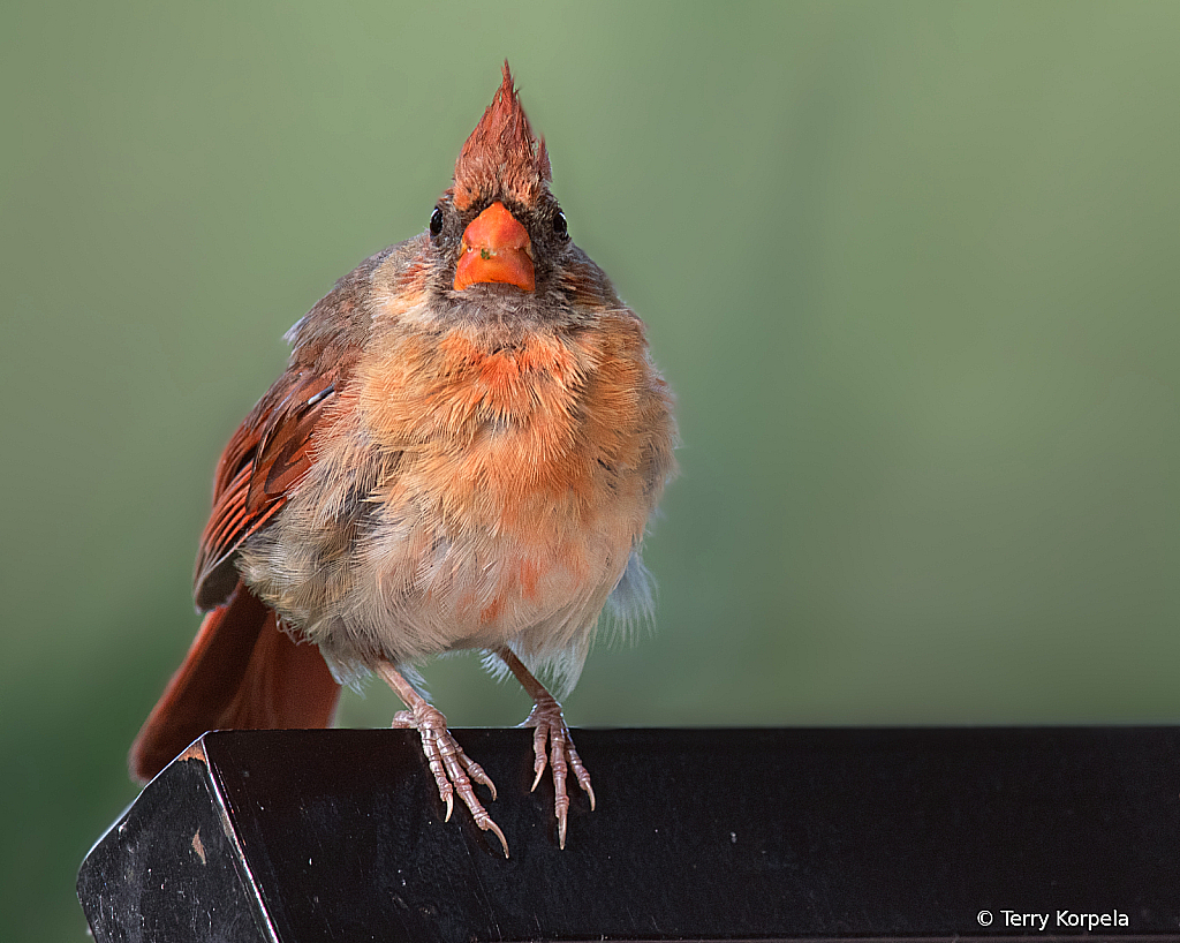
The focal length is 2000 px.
Report the depth value at the point at (1043, 779). About 40.5 cm from the camera.
how about the bird, is it farther than 68 cm from the camera
(yes/no) No.
Estimate the distance from the camera to the point at (753, 781). Approximately 39.6 cm.
In this picture, how far from the camera is the point at (486, 470)? Looks like 43.6 cm.
Estimate the distance from the camera to the point at (604, 495). It's 44.9 cm away.
